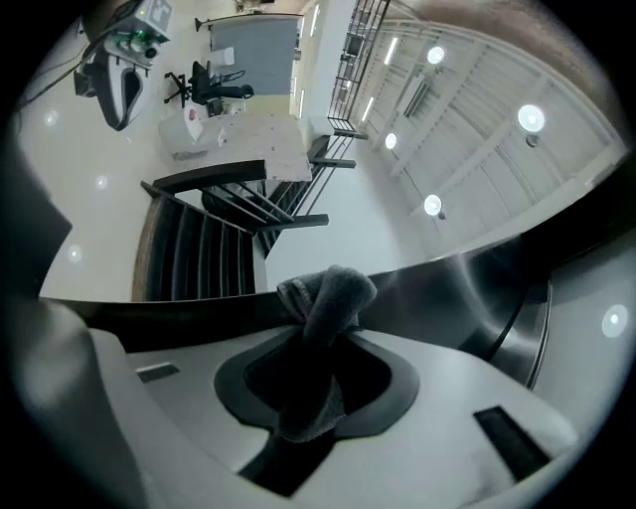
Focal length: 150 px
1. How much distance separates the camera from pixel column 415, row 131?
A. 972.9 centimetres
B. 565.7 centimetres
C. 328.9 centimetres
C
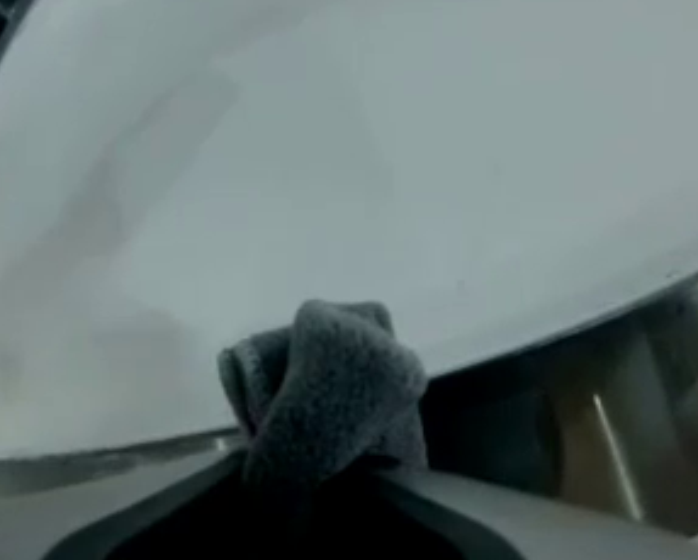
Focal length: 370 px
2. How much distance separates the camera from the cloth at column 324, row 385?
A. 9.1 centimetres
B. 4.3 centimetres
A
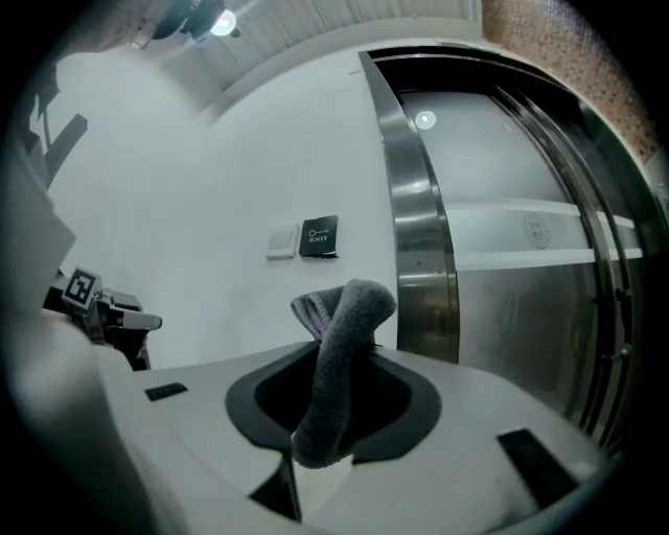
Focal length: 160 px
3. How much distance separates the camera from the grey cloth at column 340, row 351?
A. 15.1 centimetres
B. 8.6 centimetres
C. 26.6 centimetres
B
